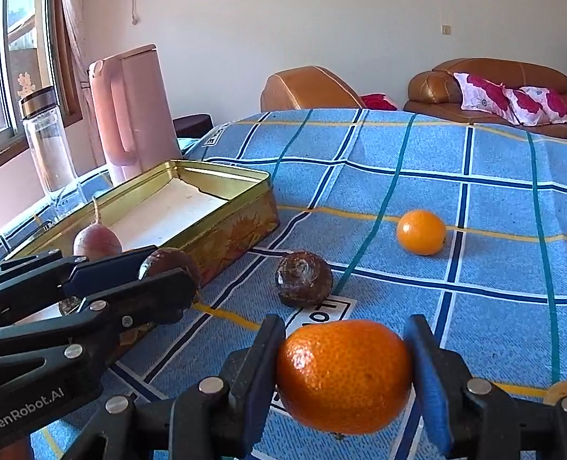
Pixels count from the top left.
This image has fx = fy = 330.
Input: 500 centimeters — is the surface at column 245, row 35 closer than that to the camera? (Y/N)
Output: Y.
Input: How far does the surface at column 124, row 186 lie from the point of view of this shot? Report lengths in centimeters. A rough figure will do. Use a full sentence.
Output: The depth of the surface at column 124, row 186 is 37 centimeters.
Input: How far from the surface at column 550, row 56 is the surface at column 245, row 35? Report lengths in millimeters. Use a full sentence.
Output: Between the surface at column 245, row 35 and the surface at column 550, row 56, the distance is 3049 millimeters.
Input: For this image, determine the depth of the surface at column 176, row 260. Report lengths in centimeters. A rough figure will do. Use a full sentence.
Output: The surface at column 176, row 260 is at a depth of 15 centimeters.
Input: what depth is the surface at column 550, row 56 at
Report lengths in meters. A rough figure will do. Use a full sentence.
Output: The depth of the surface at column 550, row 56 is 2.20 meters.
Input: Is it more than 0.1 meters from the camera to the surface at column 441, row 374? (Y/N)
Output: N.
